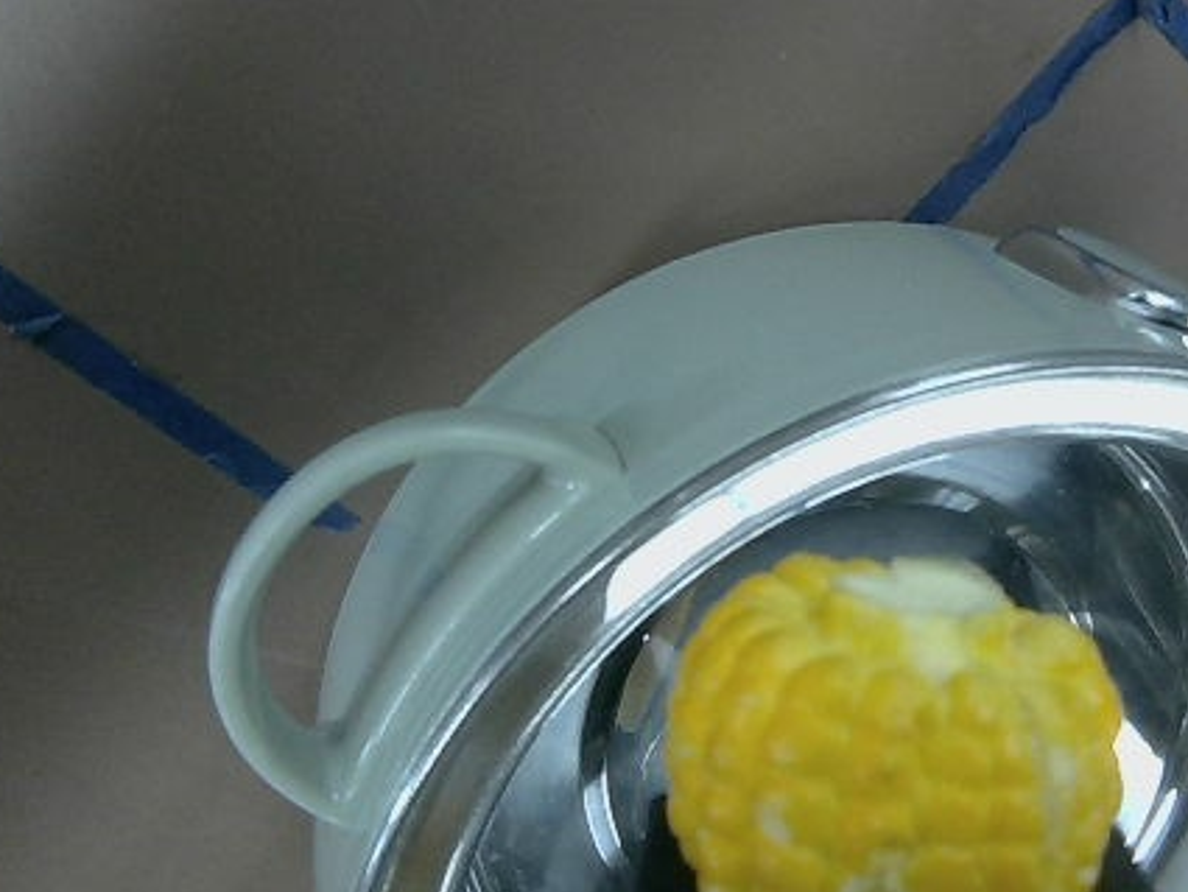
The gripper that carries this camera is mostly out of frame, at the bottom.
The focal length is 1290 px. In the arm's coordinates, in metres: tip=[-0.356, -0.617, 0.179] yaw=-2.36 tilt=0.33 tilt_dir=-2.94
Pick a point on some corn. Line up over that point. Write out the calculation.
Corn: pixel (890, 761)
Spot straight below the gripper: (870, 868)
Gap right in the image ≈ -0.006 m
Gap up in the image ≈ 0.028 m
Image right, in the arm's axes = (cos(yaw), sin(yaw)) = (cos(-2.36), sin(-2.36)) = (-0.710, -0.704)
Image up, in the arm's axes = (-sin(yaw), cos(yaw)) = (0.704, -0.710)
Move = gap right × image right + gap up × image up = -0.006 × (-0.710, -0.704) + 0.028 × (0.704, -0.710) = (0.024, -0.016) m
Target = tip + move = (-0.356, -0.617) + (0.024, -0.016) = (-0.332, -0.633) m
Length of the move = √(0.024² + (-0.016)²) = 0.029 m
Lined up to begin with (within 0.02 m)? 0.029 ≥ 0.02, so no
